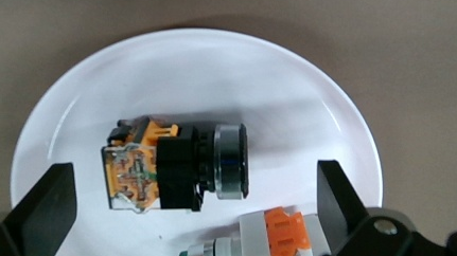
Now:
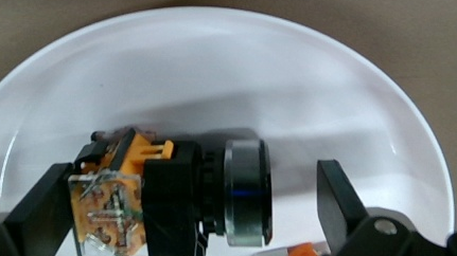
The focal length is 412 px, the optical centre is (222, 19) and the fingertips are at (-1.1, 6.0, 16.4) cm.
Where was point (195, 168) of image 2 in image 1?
[194, 143]
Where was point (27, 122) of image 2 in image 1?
[70, 111]
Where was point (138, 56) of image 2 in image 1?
[152, 63]
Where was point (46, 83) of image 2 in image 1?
[85, 83]
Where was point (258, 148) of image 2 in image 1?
[238, 130]
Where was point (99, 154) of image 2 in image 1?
[124, 134]
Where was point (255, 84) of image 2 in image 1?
[236, 83]
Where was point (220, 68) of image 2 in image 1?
[211, 71]
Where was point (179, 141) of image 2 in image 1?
[182, 125]
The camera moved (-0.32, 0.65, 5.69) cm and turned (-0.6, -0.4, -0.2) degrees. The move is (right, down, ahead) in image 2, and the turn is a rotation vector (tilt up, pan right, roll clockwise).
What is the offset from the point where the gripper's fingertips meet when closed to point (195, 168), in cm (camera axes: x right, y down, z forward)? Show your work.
Match in image 1: (194, 143)
Lens distortion: small
With the camera's turn undone = (194, 143) rotated by (0.6, 0.4, 0.2) degrees = (197, 138)
Shift in y = 138 - 168 = -30 px
Pixels from centre = 138 - 19 = 119 px
Depth = (focal length × move down - pixels from centre × move ahead) / shift = (412 × 0.65 - 119 × 5.69) / (-30) = (267.8 - 677.11) / (-30) = -409.31 / (-30) = 13.6 cm
Right of the camera = (x - centre x) × depth / focal length = (195 - 222) × 13.6 / 412 = -0.9 cm
Down from the camera = (y - centre y) × depth / focal length = (168 - 19) × 13.6 / 412 = 4.9 cm
Offset = (right, down, depth) - fingertips = (-0.9, 4.9, 13.6) - (-1.1, 6.0, 16.4) = (0.2, -1.1, -2.8) cm
Between the fingers? maybe
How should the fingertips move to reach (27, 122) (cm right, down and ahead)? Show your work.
Match in image 1: (70, 111)
Lens distortion: small
With the camera's turn undone = (70, 111) rotated by (0.6, 0.4, 0.2) degrees = (73, 106)
Shift in x = 73 - 27 = 46 px
Pixels from centre = 73 - 222 = -149 px
Depth = (focal length × move right - pixels from centre × move ahead) / shift = (412 × (-0.32) - (-149) × 5.69) / 46 = (-131.84 - (-847.81)) / 46 = 715.97 / 46 = 15.6 cm
Right of the camera = (x - centre x) × depth / focal length = (27 - 222) × 15.6 / 412 = -7.4 cm
Down from the camera = (y - centre y) × depth / focal length = (122 - 19) × 15.6 / 412 = 3.9 cm
Offset = (right, down, depth) - fingertips = (-7.4, 3.9, 15.6) - (-1.1, 6.0, 16.4) = (-6.3, -2.1, -0.8) cm
Between the fingers? no
